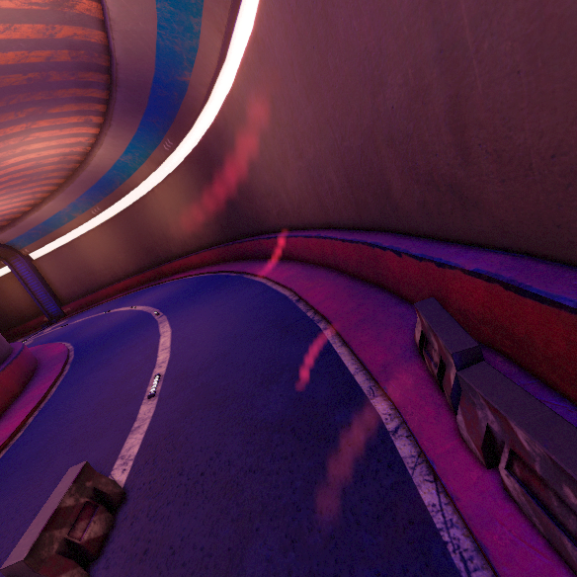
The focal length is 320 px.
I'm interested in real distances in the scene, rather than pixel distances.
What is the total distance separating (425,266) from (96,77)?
62.3ft

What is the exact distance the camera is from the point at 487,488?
2.92m

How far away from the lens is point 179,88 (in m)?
16.0

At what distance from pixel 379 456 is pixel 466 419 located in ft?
4.00

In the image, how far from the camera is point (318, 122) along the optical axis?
27.7 feet

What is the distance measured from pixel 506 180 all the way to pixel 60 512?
23.4 ft

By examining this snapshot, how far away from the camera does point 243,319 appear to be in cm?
1079

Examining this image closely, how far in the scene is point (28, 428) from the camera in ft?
32.5

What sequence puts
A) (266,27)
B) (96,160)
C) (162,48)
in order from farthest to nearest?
1. (96,160)
2. (162,48)
3. (266,27)

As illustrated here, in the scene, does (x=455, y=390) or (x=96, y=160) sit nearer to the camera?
(x=455, y=390)

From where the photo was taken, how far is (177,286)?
2459 centimetres

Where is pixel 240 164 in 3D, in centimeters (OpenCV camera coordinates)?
(-246, -634, 1651)

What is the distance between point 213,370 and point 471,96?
7404 mm

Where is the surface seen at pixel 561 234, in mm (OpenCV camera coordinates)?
(2897, -564, 3344)

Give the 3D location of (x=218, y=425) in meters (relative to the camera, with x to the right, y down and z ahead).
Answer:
(-1.30, 2.58, 5.86)

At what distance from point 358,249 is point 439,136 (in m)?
3.97

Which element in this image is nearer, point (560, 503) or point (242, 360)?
point (560, 503)

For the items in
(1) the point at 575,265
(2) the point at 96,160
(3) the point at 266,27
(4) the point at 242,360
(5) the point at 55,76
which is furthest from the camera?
(2) the point at 96,160

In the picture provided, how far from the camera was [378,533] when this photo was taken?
10.1 ft

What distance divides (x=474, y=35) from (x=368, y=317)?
4.86m

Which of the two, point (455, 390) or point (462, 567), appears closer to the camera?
point (462, 567)

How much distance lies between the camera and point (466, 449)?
3.35 metres

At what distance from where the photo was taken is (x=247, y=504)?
4023mm
